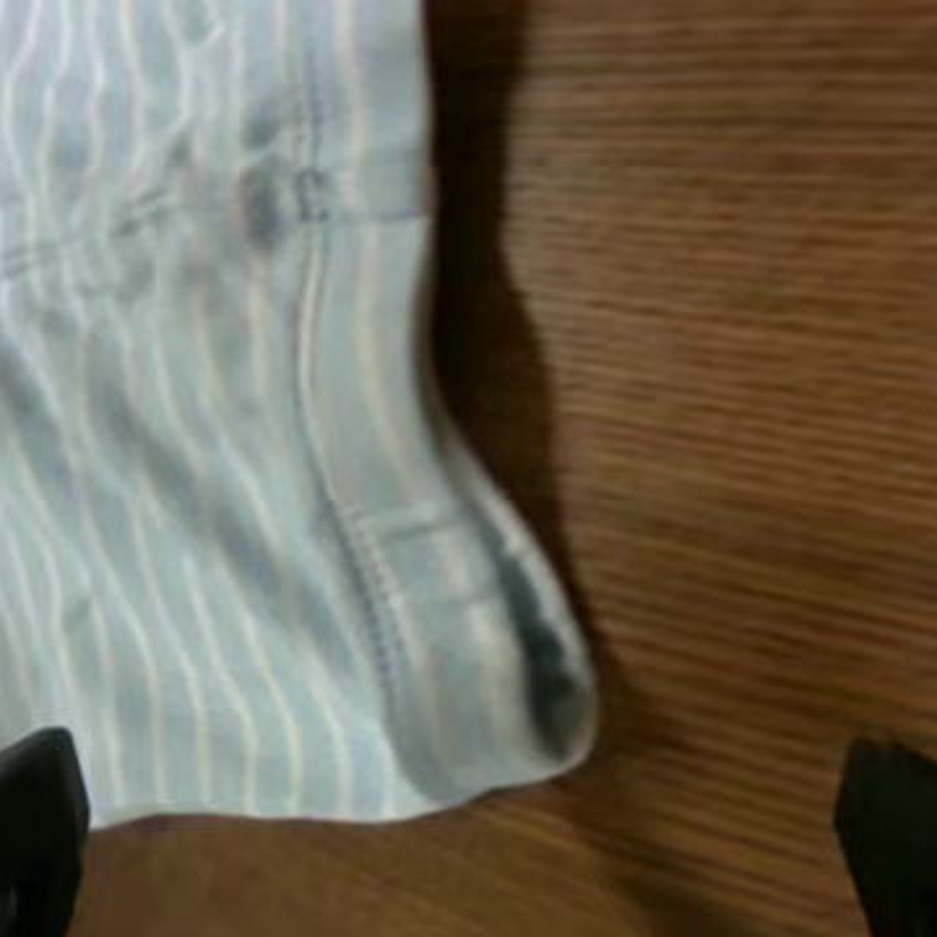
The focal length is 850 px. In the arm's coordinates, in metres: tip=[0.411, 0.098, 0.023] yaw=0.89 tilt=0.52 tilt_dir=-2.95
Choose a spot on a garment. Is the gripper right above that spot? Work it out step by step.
Garment: pixel (134, 524)
Going straight down, the gripper lands at: (564, 688)
Error right in the picture ≈ -0.086 m
Error up in the picture ≈ 0.017 m
Picture right, in the arm's axes = (cos(yaw), sin(yaw)) = (cos(0.89), sin(0.89)) = (0.629, 0.777)
Picture up, in the arm's axes = (-sin(yaw), cos(yaw)) = (-0.777, 0.629)
Move = error right × picture right + error up × picture up = -0.086 × (0.629, 0.777) + 0.017 × (-0.777, 0.629) = (-0.067, -0.056) m
Target = tip + move = (0.411, 0.098) + (-0.067, -0.056) = (0.344, 0.042) m
Length of the move = √((-0.067)² + (-0.056)²) = 0.087 m
Lined up (within 0.02 m)? 0.087 ≥ 0.02, so no
